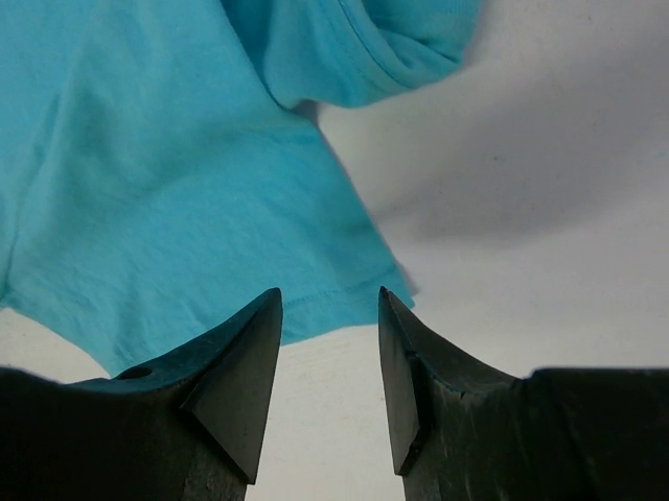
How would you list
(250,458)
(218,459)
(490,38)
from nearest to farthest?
(218,459)
(250,458)
(490,38)

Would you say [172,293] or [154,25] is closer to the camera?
[154,25]

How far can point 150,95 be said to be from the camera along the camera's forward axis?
0.126m

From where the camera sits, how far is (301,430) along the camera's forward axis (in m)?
0.228

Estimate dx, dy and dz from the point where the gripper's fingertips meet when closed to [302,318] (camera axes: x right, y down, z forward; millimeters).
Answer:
(-14, 14, 42)

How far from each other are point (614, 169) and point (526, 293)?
0.059m

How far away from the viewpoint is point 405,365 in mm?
85

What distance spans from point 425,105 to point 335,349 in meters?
0.118

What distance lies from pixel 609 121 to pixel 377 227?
0.090m

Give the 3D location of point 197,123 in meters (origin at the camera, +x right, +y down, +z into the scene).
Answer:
(-0.047, -0.040, 0.130)

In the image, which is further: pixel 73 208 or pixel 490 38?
pixel 73 208

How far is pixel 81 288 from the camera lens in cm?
19.4

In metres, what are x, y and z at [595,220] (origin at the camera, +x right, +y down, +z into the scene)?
(0.097, -0.011, 0.157)

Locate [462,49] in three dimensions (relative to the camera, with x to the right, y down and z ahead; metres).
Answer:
(0.037, -0.062, 0.126)

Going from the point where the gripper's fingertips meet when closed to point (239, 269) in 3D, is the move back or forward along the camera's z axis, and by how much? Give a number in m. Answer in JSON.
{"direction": "forward", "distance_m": 0.033}

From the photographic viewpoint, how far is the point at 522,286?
0.567ft

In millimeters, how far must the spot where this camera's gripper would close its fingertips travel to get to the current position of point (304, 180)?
47

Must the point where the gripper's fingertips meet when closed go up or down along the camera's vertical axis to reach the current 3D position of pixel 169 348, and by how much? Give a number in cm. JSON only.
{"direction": "down", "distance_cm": 3.2}

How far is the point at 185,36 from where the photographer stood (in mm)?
113

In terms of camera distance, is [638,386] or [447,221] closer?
[638,386]

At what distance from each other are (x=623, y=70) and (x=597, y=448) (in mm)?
146

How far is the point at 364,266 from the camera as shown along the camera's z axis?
0.574ft

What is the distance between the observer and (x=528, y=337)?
0.184 metres

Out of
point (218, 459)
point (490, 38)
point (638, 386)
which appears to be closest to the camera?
point (638, 386)

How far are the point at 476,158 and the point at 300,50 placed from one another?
2.86 inches

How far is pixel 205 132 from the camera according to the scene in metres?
0.134

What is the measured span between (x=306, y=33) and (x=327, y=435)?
199 mm
